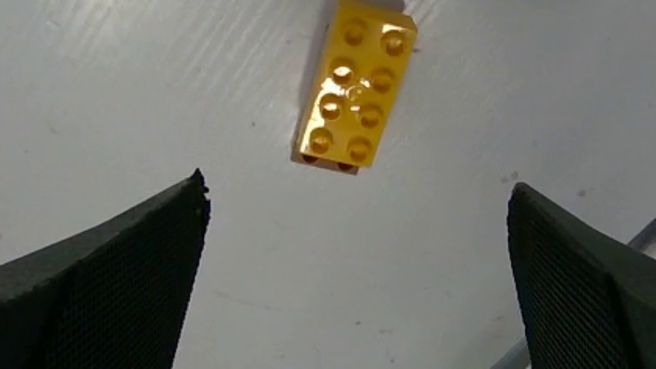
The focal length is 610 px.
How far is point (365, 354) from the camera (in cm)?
34.9
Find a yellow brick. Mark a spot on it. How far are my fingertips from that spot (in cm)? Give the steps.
Where the fingertips would meet: pixel (353, 191), depth ≈ 14.9 cm
Yellow brick: pixel (371, 38), depth ≈ 23.2 cm
Ahead = object depth − fingertip depth = 23.2 − 14.9 = 8.3 cm
Right of the fingertips ≈ 0.3 cm
Down from the fingertips ≈ -4.8 cm
Straight-line distance = √(ahead² + right² + down²) = √(8.3² + 0.3² + (-4.8)²) = 9.6 cm
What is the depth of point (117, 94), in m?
0.26
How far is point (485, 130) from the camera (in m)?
0.29
